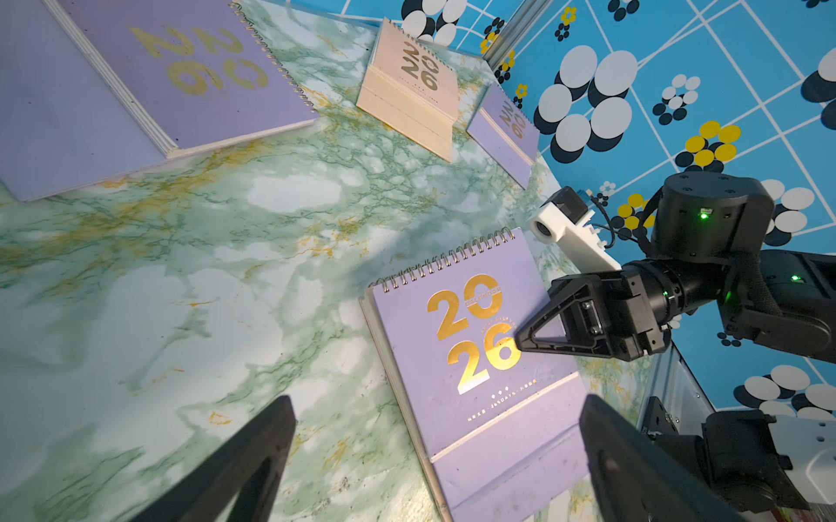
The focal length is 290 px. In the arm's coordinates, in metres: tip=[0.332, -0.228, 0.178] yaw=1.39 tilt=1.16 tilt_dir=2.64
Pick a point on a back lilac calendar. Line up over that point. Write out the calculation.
Back lilac calendar: at (489, 401)
Spot straight below the gripper: (301, 433)
Offset right in the picture ≈ 0.139 m
Offset up in the picture ≈ 0.023 m
Picture right, in the arm's axes = (cos(yaw), sin(yaw)) = (cos(1.39), sin(1.39)) = (0.180, 0.984)
Picture up, in the arm's axes = (-sin(yaw), cos(yaw)) = (-0.984, 0.180)
Move = offset right × picture right + offset up × picture up = 0.139 × (0.180, 0.984) + 0.023 × (-0.984, 0.180) = (0.002, 0.141) m
Target = tip + move = (0.332, -0.228) + (0.002, 0.141) = (0.334, -0.087) m
Length of the move = √(0.002² + 0.141²) = 0.141 m
Lined up to begin with (within 0.02 m)? 0.141 ≥ 0.02, so no
